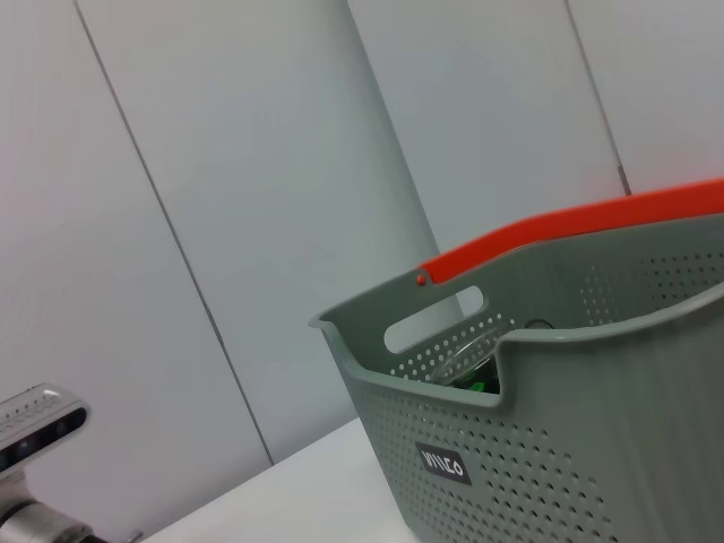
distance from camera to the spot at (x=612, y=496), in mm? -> 301 mm
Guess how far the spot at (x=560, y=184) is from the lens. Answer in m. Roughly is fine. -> 0.65 m
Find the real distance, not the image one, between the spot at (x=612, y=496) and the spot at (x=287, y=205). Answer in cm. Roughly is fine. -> 67 cm
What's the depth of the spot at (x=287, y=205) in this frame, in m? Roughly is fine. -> 0.91 m
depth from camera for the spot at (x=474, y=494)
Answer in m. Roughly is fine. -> 0.40 m
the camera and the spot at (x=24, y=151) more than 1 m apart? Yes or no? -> no
